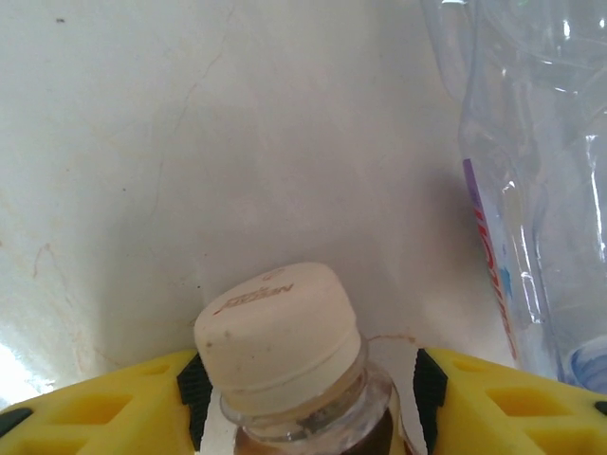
Operator: How far does the camera sit from the spot at pixel (x=198, y=340) (millimetres)?
Robot: 77
Operator: Give me the range from the camera to the spot at pixel (x=184, y=325). Answer in millimetres.
Robot: 89
Operator: Quick sanity check: the spot at pixel (x=303, y=283) more than 100 mm out from the camera? (Y/N)
Robot: N
Operator: Estimate the true distance between the spot at pixel (x=198, y=340) and the spot at pixel (x=303, y=283). Answer in millimetres.
Robot: 24
